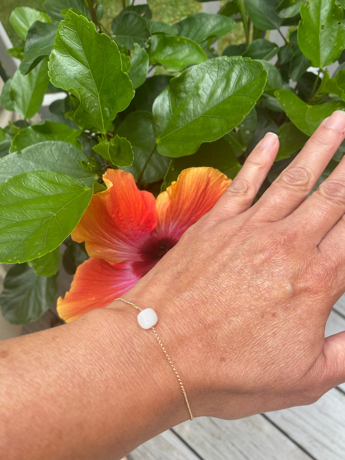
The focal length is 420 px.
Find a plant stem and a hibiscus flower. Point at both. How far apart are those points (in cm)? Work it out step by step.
Plant stem: pixel (146, 163), depth ≈ 24.5 cm
Hibiscus flower: pixel (133, 233), depth ≈ 23.7 cm
Difference in the image plane ≈ 4.2 cm
Depth difference = 24.5 - 23.7 = 0.8 cm
Distance = √(difference in the image plane² + depth difference²) = √(4.2² + 0.8²) = 4.3 cm
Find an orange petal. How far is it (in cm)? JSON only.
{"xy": [117, 220], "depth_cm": 22.5}
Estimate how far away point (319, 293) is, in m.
0.22
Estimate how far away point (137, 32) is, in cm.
26.6
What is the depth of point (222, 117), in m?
0.22
